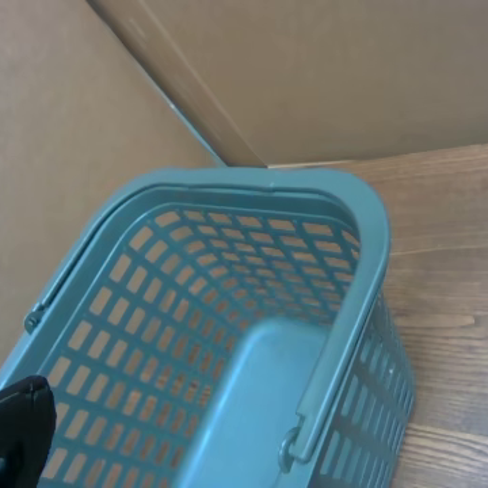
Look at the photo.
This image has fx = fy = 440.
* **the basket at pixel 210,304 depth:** 20 inches
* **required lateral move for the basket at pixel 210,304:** left
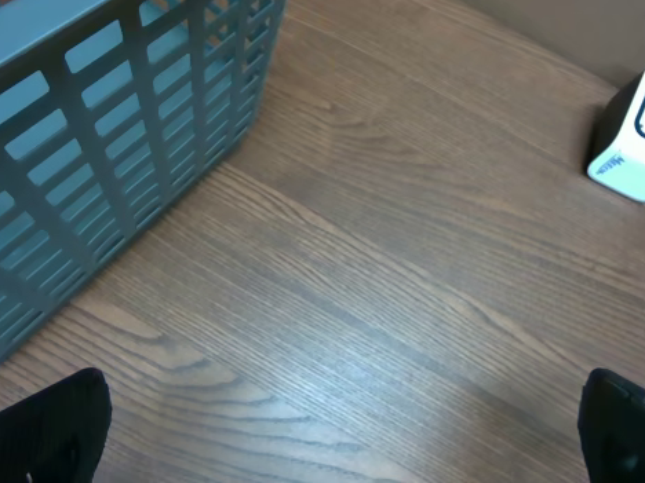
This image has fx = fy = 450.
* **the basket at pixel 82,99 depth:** 7 inches
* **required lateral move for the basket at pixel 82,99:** left
